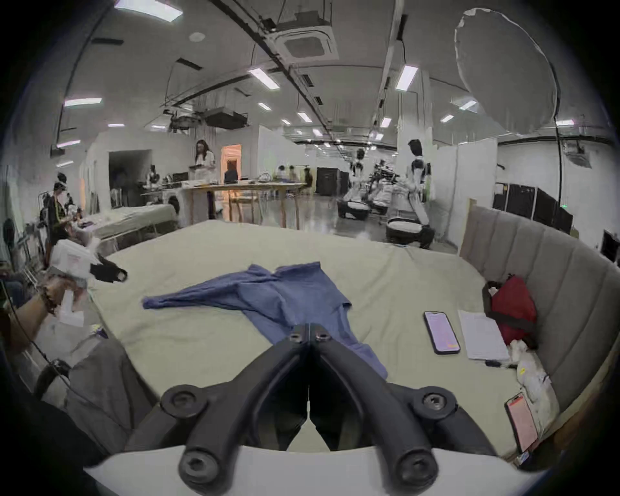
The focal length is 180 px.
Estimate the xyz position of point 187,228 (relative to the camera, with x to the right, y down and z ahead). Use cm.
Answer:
(-96.8, -15.3, 123.9)

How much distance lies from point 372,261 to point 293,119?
8640mm

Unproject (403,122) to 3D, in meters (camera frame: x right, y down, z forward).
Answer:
(2.951, -3.978, 4.406)

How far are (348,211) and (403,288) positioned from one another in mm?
3331

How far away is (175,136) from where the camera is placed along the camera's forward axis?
202.19 inches

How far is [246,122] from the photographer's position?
6.026m

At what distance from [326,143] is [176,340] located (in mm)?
8818

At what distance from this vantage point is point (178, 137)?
5.299 meters

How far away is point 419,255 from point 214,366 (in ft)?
3.479

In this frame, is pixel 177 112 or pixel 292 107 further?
pixel 292 107

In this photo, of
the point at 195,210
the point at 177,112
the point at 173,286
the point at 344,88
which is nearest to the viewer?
the point at 173,286

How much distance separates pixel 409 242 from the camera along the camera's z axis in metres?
2.270

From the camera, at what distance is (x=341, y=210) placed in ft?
12.638

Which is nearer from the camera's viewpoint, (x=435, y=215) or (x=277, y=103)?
(x=435, y=215)

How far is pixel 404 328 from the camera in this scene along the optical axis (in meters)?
0.422

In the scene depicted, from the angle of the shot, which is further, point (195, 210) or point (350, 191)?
point (350, 191)

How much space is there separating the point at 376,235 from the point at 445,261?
2.089 metres

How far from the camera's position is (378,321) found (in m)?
0.454

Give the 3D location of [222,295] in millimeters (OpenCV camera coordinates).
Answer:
(-262, 142, 498)

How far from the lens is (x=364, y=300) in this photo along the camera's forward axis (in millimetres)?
545

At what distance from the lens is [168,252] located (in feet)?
2.586

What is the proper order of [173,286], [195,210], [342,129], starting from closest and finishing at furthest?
1. [173,286]
2. [195,210]
3. [342,129]

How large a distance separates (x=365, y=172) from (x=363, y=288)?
352.1 centimetres
